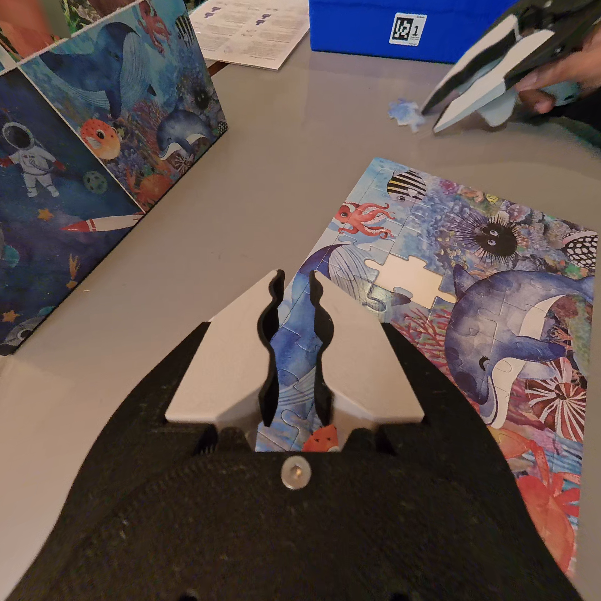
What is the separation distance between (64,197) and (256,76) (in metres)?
0.314

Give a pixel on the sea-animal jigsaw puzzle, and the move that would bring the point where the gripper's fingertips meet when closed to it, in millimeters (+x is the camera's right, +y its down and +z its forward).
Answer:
(487, 292), offset (150, 8, 50)

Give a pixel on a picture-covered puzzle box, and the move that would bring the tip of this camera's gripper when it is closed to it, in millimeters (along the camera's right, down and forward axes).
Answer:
[97,130], offset (-152, -113, 37)

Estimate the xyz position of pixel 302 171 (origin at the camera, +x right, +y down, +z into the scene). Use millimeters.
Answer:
(2, -137, 268)

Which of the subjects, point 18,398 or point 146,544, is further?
point 18,398

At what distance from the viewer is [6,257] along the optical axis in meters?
0.165

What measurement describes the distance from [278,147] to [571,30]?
265 millimetres

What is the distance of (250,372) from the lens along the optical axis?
76 mm

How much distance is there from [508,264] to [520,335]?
6.3 cm

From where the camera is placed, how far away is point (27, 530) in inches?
5.47

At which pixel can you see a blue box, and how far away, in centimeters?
[357, 39], 36.3 centimeters

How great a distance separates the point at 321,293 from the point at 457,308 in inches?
5.45

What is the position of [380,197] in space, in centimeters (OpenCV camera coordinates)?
(7.9, -10.2, 24.9)

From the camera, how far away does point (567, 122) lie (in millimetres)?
302

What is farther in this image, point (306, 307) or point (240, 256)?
point (240, 256)

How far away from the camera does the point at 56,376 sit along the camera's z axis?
17.6 centimetres

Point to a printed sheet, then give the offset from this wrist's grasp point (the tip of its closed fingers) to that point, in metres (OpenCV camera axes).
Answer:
[250, 32], offset (-0.081, -0.421, 0.258)

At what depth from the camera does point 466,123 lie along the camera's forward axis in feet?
0.991

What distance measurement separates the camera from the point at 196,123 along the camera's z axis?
0.261m

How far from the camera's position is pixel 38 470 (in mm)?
151

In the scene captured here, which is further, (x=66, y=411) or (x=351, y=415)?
(x=66, y=411)
